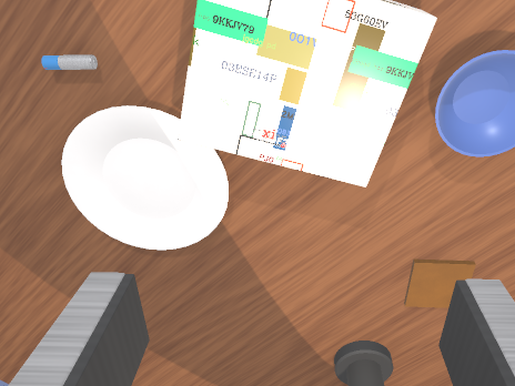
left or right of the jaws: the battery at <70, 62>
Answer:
left
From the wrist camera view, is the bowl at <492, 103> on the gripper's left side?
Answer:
no
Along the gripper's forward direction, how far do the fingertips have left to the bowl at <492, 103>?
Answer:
34.6 centimeters
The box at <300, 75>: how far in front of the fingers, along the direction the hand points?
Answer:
29.3 centimeters
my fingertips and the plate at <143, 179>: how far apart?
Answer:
42.5 centimeters
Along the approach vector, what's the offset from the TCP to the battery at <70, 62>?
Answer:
34.0 centimeters
